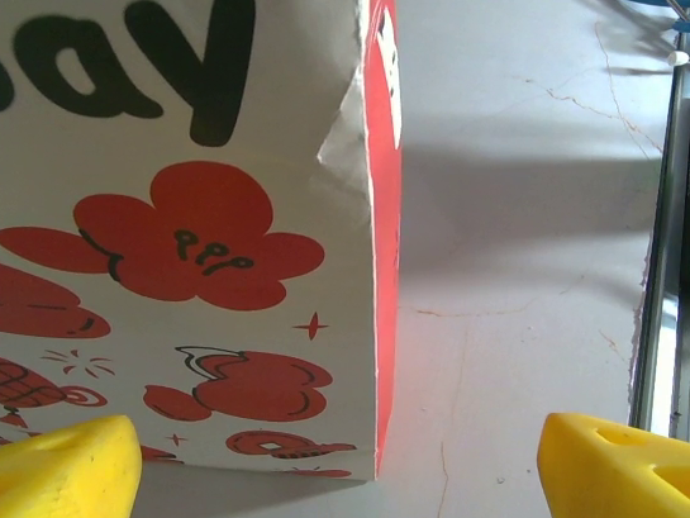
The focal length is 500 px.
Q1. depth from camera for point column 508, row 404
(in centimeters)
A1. approximately 27.5 cm

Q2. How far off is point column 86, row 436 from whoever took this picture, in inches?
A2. approximately 3.2 in

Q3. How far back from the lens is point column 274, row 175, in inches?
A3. approximately 2.9 in

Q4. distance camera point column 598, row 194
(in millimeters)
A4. approximately 359 mm

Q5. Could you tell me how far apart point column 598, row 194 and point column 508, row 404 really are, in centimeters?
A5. approximately 17.7 cm

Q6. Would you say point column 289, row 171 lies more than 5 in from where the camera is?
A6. no

